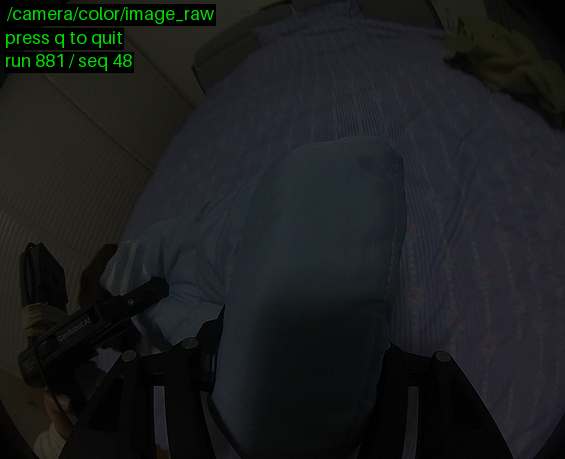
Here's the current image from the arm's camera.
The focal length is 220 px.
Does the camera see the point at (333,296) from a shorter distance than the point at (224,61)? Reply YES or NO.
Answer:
YES
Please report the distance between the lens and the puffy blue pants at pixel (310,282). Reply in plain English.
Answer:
It's about 6.2 cm away.
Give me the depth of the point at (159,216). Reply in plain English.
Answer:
Looks like 59.0 cm.
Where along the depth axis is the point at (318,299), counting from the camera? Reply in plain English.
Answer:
Approximately 6.0 cm.
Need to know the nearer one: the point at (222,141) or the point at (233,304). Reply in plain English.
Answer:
Going with the point at (233,304).
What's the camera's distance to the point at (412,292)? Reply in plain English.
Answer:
The point at (412,292) sits about 20.5 cm away.
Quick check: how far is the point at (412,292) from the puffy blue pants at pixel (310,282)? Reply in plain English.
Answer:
About 20.0 cm apart.
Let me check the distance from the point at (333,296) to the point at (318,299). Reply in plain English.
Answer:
Roughly 0.4 cm in a straight line.
